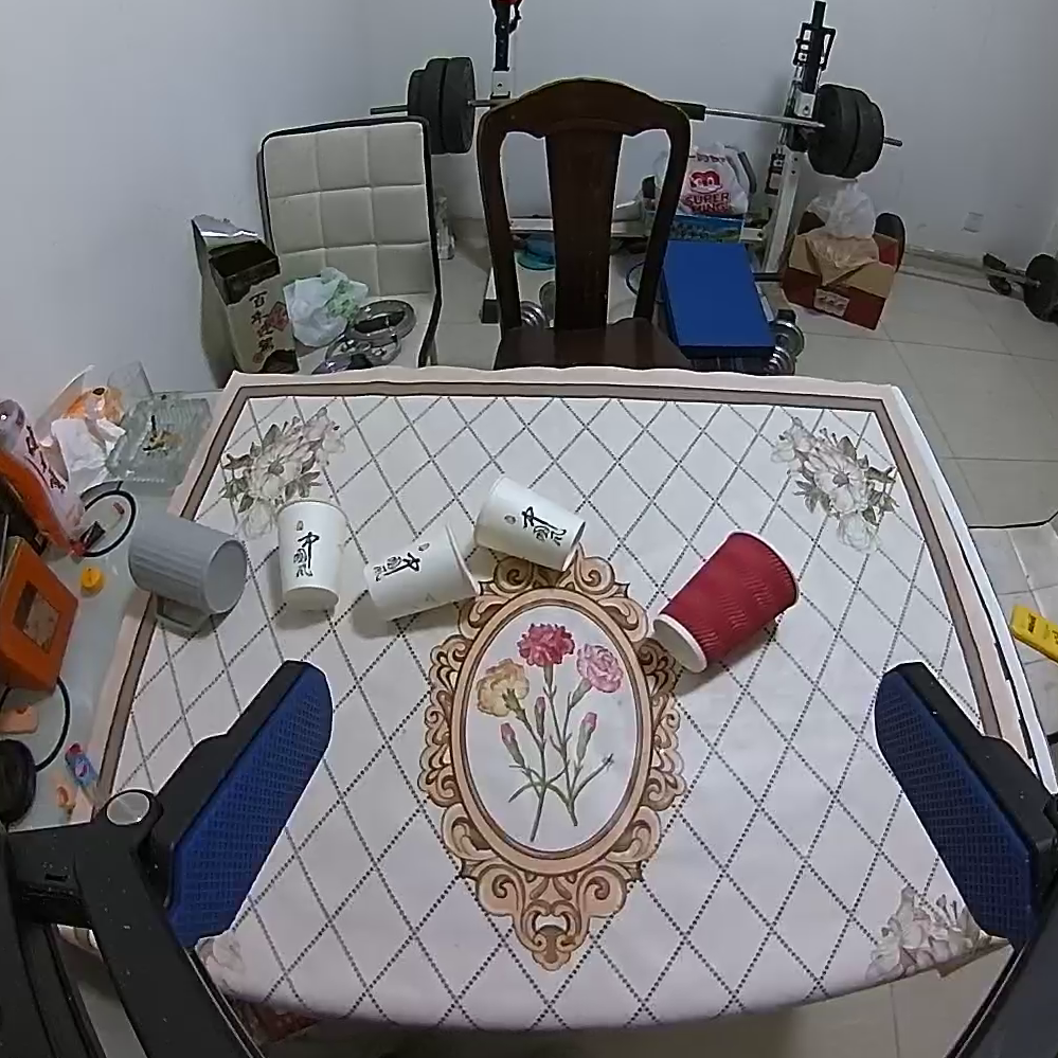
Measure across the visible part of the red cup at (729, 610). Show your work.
Physical span ~ 8.1 cm
Edges: (692, 576), (760, 639)
Span in the image = sqrt((760 - 692)**2 + (639 - 576)**2) = 93 px
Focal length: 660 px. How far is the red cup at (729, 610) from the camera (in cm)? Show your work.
Distance = focal length * physical span / span in the image = 660 * 8.1 / 93 = 57.5 cm
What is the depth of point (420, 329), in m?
1.348
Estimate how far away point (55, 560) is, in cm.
56.9
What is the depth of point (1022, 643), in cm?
89.6
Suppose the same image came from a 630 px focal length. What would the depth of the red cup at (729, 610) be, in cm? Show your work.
Distance = focal length * physical span / span in the image = 630 * 8.1 / 93 = 54.9 cm
